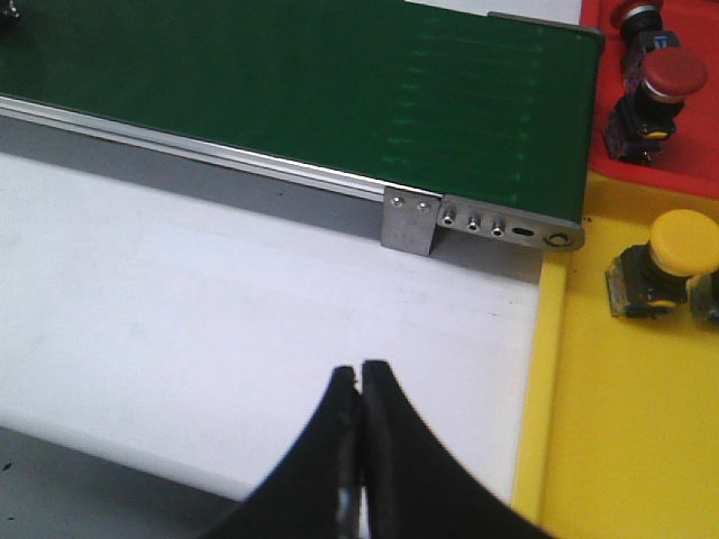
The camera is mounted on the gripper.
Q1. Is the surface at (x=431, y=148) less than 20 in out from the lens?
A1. yes

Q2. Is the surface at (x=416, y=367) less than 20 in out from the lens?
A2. yes

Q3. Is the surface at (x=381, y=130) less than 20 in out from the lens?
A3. yes

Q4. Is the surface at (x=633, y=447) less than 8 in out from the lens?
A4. no

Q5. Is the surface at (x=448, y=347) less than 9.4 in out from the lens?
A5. no

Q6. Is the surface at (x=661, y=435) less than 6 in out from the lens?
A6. no

